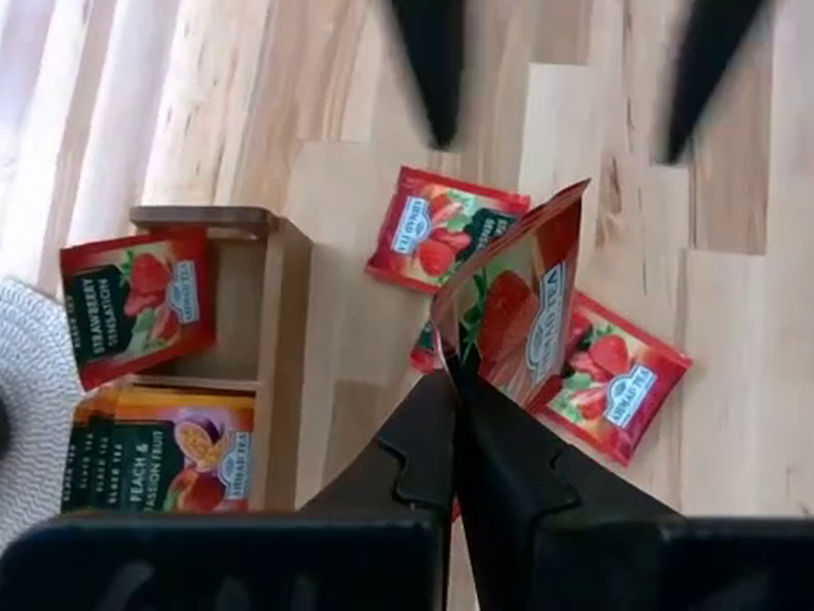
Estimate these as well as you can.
Query: If this photo were cut into a left photo and a right photo, which one, left or right, would the red strawberry sachet at (137, 290) mostly be missing from?
Result: right
Query: Nudge the red tea sachet at (450, 214) a little rightward in the picture: are the red strawberry sachet at (137, 290) and the red tea sachet at (450, 214) then closer together or further apart?
Result: further apart
